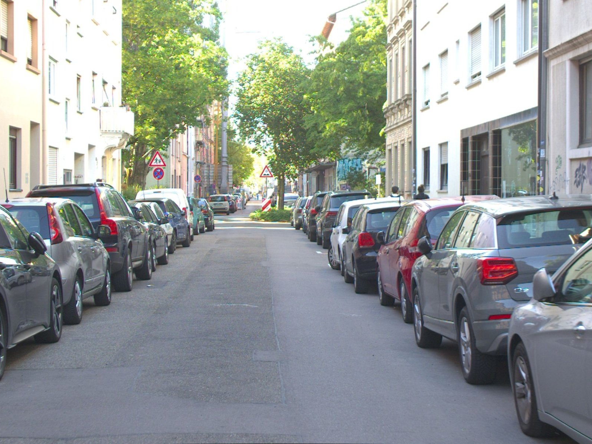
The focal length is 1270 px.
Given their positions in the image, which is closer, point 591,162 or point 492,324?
point 492,324

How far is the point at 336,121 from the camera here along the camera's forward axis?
6023 centimetres

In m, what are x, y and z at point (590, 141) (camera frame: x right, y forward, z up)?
(5.17, 22.36, 1.41)

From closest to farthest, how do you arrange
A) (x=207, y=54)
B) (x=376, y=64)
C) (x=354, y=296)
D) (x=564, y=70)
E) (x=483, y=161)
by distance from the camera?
1. (x=354, y=296)
2. (x=564, y=70)
3. (x=483, y=161)
4. (x=376, y=64)
5. (x=207, y=54)

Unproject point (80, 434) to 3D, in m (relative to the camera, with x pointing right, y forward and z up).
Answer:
(-1.40, 8.20, -1.37)

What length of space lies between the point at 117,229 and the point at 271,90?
55612 mm

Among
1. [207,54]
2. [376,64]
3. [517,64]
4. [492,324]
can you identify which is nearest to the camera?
[492,324]

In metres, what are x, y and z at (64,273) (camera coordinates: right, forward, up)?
(-2.47, 13.50, -0.55)

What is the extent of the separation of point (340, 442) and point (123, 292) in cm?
1211

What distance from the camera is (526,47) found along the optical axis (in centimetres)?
2736

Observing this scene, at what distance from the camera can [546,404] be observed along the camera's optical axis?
7.86m

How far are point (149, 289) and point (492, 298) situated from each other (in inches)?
431

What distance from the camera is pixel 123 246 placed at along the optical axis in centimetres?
1967

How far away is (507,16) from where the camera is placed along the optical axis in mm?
30262

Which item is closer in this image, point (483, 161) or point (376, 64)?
point (483, 161)

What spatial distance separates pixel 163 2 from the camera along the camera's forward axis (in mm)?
62857

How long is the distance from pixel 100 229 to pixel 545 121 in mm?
11272

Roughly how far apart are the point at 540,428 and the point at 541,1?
65.3 feet

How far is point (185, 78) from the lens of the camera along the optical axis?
63.5 m

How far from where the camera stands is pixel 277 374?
35.2ft

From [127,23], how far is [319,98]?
15433 millimetres

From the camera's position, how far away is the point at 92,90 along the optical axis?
45911mm

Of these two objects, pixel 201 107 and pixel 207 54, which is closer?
pixel 201 107
